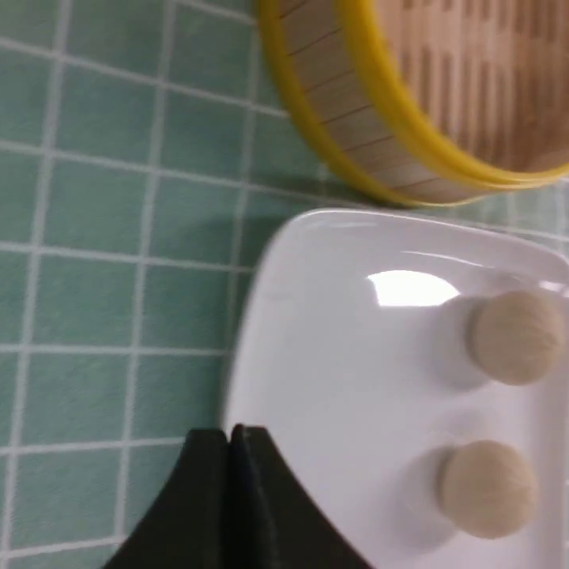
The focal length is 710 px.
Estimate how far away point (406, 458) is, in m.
0.37
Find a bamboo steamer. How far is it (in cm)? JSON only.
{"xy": [460, 97], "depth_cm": 36.6}
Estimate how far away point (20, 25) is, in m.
0.28
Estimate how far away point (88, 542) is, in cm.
28.8
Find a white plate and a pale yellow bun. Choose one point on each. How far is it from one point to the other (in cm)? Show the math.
White plate: pixel (358, 380), depth ≈ 35.7 cm
Pale yellow bun: pixel (487, 491), depth ≈ 36.9 cm
Difference in the image plane ≈ 9.0 cm
Depth difference = 36.9 − 35.7 = 1.2 cm
Distance = √(difference in the image plane² + depth difference²) = √(9.0² + 1.2²) = 9.1 cm
